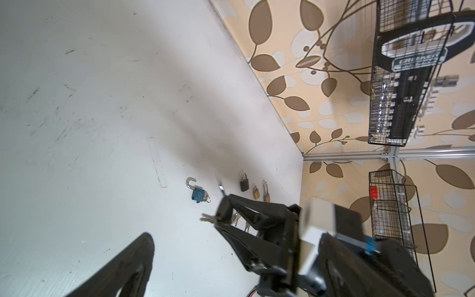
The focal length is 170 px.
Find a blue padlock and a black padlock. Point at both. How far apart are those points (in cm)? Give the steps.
Blue padlock: at (200, 196), depth ~ 36.0 cm
Black padlock: at (245, 182), depth ~ 49.5 cm
Gap in the image plane ~ 10.3 cm
Depth gap = 49.5 - 36.0 = 13.5 cm
Total distance = sqrt(gap in the image plane**2 + depth gap**2) = sqrt(10.3**2 + 13.5**2) = 17.0 cm
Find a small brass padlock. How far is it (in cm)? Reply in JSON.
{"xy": [256, 194], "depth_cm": 54.4}
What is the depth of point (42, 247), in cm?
19.1
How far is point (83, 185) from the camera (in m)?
0.222
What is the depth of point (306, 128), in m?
0.829
